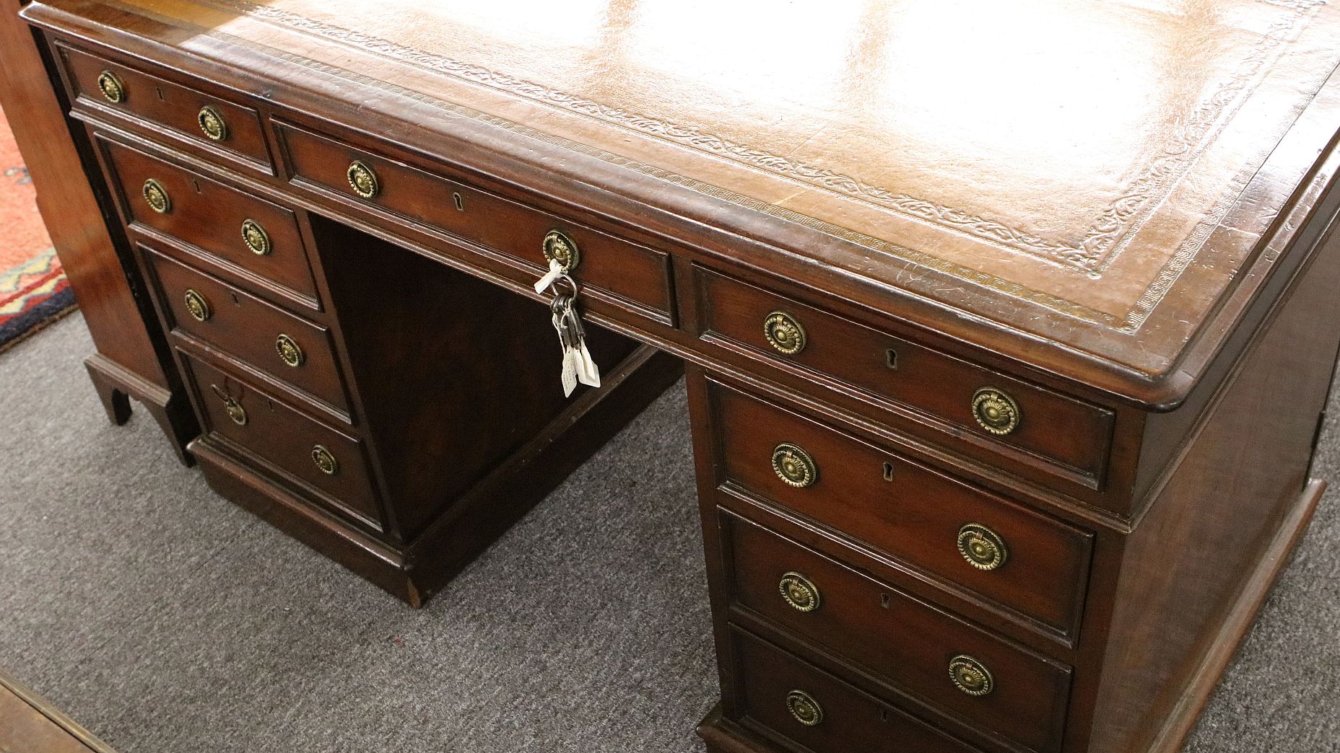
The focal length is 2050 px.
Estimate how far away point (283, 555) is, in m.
3.16
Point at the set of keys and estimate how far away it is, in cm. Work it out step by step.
Location: (568, 329)
Opposite edges: (551, 260), (588, 386)
Size in pixels = √((588 − 551)² + (386 − 260)²) = 131 px
Physical size ≈ 15.0 cm
Distance from the camera = focal length × physical size / size in pixels = 2050 × 15.0 / 131 = 234.7 cm
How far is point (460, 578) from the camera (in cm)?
310.7
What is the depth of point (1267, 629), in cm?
291.7
